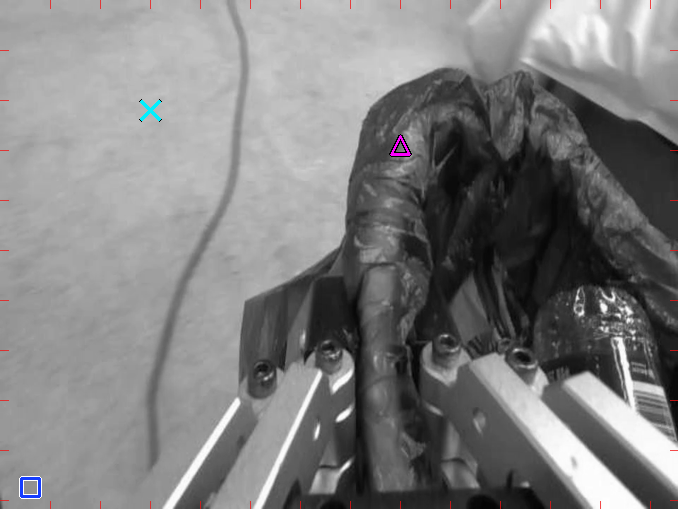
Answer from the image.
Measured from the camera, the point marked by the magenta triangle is 15.3 cm away.
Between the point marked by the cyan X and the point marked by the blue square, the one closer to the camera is the point marked by the blue square.
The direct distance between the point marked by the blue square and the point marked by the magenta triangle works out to 48.0 cm.
